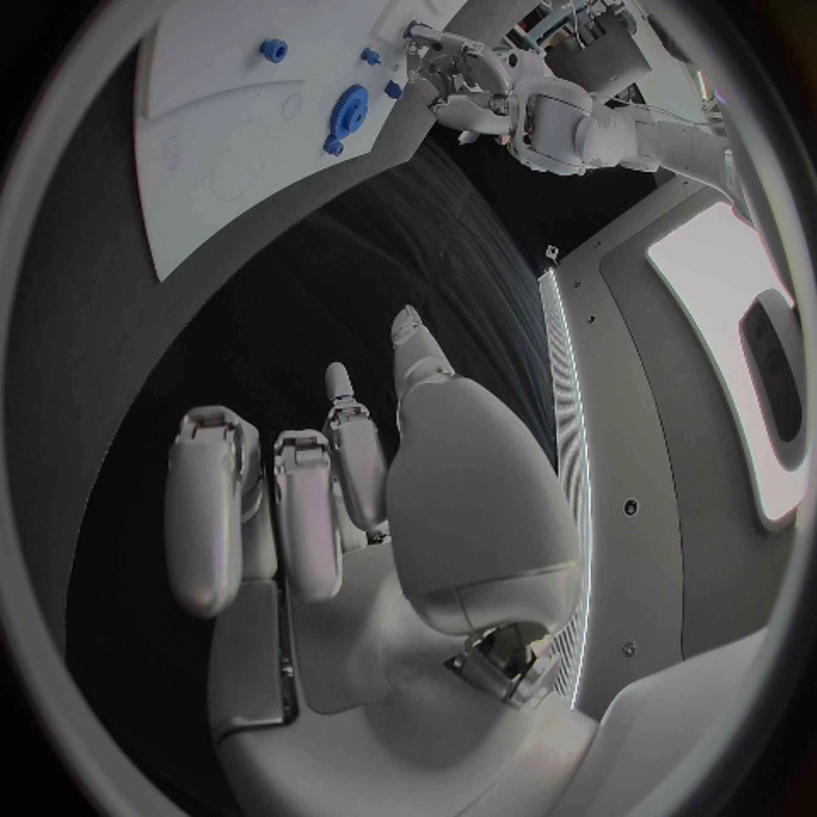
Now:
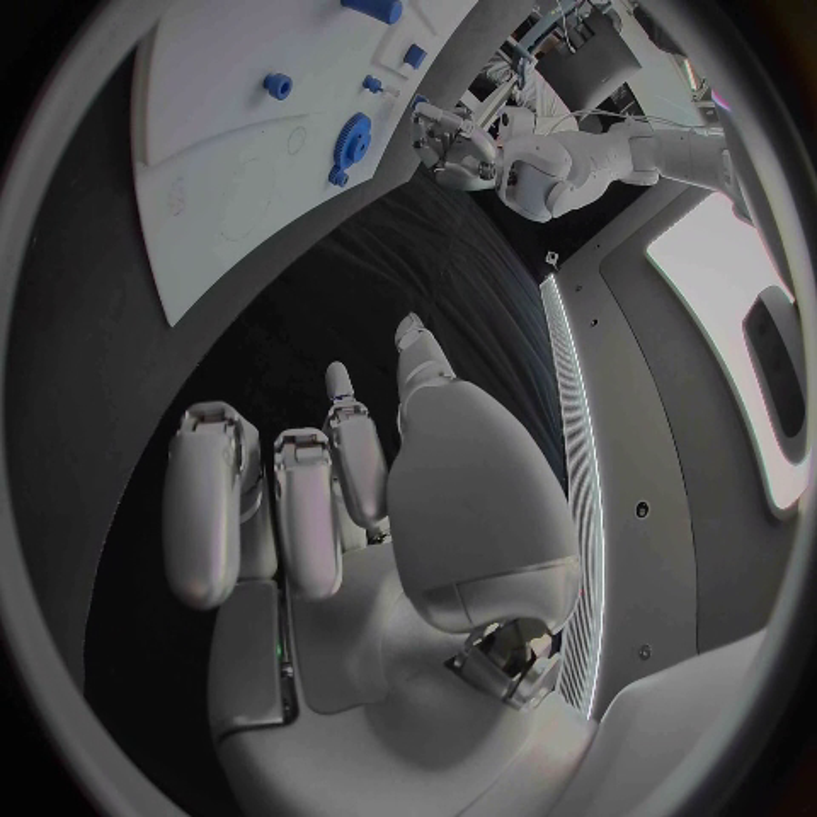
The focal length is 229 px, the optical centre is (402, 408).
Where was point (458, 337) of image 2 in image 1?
[453, 321]
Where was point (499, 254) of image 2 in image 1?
[499, 243]
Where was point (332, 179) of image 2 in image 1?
[327, 148]
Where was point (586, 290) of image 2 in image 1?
[584, 286]
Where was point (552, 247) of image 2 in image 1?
[553, 241]
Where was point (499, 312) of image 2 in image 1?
[496, 300]
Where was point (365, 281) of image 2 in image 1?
[360, 259]
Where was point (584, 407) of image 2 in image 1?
[577, 401]
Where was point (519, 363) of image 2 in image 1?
[514, 352]
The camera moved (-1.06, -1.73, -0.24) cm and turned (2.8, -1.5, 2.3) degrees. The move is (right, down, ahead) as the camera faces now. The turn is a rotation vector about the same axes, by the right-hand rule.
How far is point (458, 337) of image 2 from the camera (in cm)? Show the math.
Match in image 1: (453, 321)
Lens distortion: too large to triangulate
Depth by eye: about 97.1 cm
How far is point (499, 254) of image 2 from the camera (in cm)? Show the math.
Match in image 1: (499, 243)
Lens distortion: too large to triangulate
Depth by eye: about 195.4 cm
